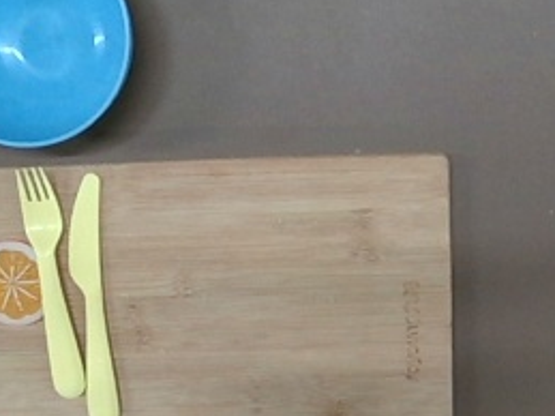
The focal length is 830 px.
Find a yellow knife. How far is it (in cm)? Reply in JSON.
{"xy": [86, 260], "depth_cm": 55.3}
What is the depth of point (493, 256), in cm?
56.1
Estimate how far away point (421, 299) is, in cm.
55.3
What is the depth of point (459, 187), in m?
0.555
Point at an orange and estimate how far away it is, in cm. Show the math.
Pixel: (5, 286)
Opposite edges: (0, 243), (9, 324)
Apparent size = √((9 − 0)² + (324 − 243)²) = 81 px
True size ≈ 5.5 cm
Depth = focal length × true size / apparent size = 830 × 5.5 / 81 = 56.4 cm
